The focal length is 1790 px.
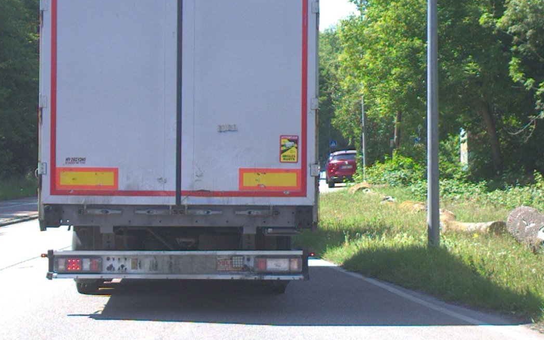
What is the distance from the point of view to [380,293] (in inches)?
757

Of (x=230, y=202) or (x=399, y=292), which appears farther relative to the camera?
(x=399, y=292)

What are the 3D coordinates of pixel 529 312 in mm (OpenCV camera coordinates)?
(2384, 1314, 16591)

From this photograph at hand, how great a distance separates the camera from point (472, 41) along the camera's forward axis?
54932mm

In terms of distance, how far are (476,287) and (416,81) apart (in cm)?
3414

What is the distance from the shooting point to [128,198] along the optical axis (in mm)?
15736

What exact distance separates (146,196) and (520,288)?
468 centimetres

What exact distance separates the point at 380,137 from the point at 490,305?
1703 inches

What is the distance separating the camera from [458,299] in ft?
60.4

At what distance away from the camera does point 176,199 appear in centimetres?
1574

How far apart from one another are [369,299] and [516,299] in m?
1.99

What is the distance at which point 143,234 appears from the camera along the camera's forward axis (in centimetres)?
1831

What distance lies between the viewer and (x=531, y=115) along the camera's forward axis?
52.3m

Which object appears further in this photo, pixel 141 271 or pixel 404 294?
pixel 404 294

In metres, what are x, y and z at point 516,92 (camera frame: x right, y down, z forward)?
(7.17, -2.27, 52.52)

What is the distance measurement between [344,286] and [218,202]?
15.2 feet

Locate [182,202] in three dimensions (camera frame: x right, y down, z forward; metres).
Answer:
(-0.80, 0.29, 15.88)

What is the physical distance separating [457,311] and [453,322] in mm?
1197

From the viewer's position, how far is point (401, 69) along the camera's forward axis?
53.3m

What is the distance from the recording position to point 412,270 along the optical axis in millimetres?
20781
